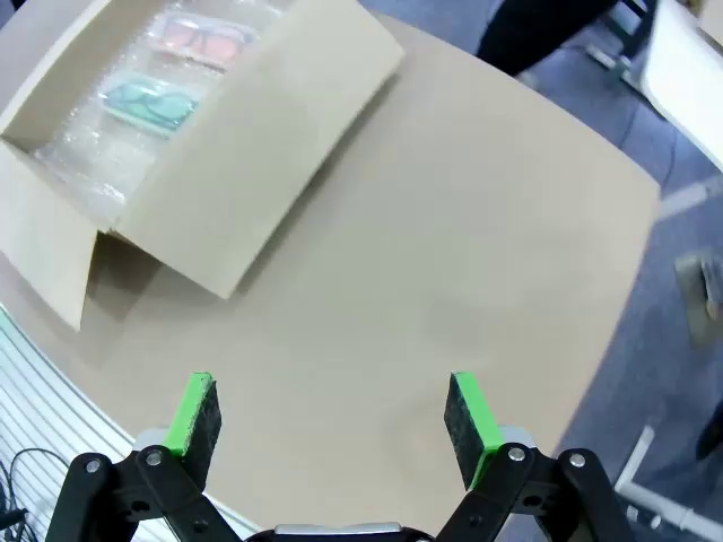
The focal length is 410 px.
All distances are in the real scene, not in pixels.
straight-line distance the spot at 580,387 to the spot at 71,175 - 25.5 inches
straight-line distance the spot at 270,86 to the spot at 276,139 - 2.1 inches
straight-line distance the spot at 362,349 to the spot at 125,87 - 17.6 inches
the spot at 71,175 depth from viewpoint - 16.1 inches
the spot at 362,349 distance from viewpoint - 15.6 inches
depth reading for the spot at 276,139 - 14.3 inches
